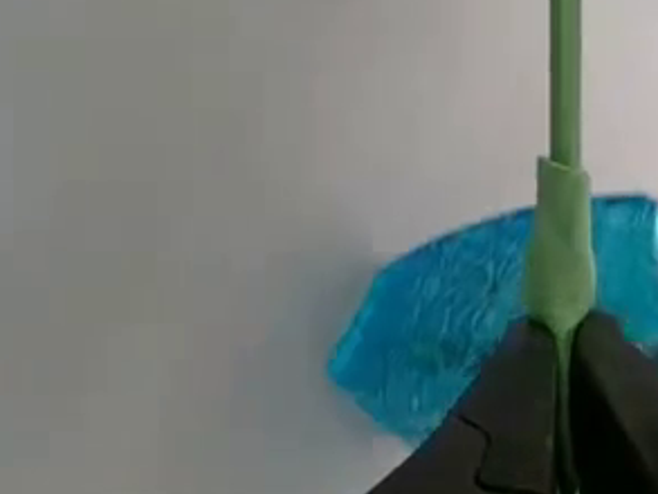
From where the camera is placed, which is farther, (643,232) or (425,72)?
(425,72)

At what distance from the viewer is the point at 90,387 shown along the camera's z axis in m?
0.170

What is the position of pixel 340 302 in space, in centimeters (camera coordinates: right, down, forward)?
(0.4, 1.6, 21.4)

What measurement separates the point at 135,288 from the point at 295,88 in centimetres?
6.8

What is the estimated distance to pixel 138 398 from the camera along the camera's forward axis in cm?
17.7

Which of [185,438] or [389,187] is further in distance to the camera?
[389,187]

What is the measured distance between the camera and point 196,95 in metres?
0.187

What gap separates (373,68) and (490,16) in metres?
0.065

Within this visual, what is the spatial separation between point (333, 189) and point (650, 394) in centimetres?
14.7

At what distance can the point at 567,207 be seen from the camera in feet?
0.315

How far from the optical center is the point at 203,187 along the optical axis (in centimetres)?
18.7

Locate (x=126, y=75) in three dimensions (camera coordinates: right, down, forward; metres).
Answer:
(-0.044, -0.039, 0.176)

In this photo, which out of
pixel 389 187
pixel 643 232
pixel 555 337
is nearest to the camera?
pixel 555 337

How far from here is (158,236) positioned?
18.0cm

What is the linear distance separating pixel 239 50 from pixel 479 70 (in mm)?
98

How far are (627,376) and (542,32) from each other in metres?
0.233

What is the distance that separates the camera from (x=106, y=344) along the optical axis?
0.566ft

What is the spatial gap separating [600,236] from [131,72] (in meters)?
0.114

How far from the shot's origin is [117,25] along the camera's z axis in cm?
17.5

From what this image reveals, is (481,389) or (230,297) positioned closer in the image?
(481,389)

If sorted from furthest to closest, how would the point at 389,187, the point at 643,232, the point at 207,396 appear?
the point at 389,187 > the point at 207,396 > the point at 643,232

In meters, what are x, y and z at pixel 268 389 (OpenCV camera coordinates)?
(-0.015, 0.037, 0.198)

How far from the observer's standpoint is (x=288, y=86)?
204 millimetres
